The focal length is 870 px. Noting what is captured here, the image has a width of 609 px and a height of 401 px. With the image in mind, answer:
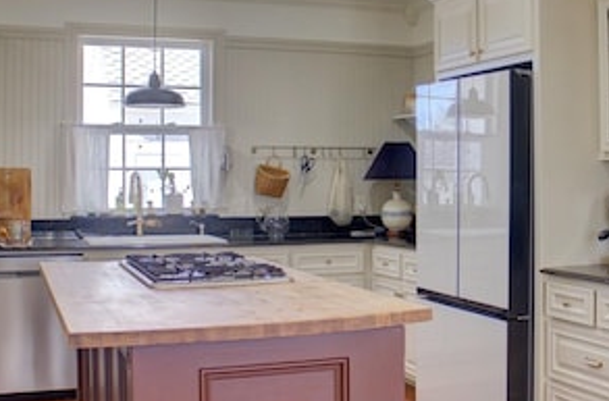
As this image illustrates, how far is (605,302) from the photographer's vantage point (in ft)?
11.6

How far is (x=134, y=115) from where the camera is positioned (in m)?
5.94

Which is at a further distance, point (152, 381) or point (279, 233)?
point (279, 233)

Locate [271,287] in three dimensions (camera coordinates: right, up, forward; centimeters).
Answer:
(-11, -29, 292)

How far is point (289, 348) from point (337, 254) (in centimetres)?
337

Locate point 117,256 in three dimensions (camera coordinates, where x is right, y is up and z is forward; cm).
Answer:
(-110, -33, 534)

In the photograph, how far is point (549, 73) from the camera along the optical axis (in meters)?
3.89

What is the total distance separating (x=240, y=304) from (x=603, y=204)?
2.20 meters

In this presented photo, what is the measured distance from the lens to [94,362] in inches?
134

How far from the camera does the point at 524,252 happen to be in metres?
3.92

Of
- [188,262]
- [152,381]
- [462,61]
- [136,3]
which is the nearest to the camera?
[152,381]

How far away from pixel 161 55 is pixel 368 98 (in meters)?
1.52

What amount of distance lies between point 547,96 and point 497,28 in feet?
1.60

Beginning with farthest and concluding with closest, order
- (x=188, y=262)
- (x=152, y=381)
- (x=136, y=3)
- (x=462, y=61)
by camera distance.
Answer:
(x=136, y=3) > (x=462, y=61) > (x=188, y=262) > (x=152, y=381)

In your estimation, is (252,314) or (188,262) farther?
(188,262)

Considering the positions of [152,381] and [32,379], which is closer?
[152,381]

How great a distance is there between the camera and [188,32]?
598 centimetres

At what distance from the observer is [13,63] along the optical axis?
224 inches

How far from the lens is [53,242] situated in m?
5.43

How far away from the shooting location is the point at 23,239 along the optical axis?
5463 millimetres

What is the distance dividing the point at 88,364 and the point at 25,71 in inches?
106

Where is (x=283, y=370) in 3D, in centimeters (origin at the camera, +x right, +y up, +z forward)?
(-5, -46, 241)

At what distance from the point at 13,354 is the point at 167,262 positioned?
2.12m
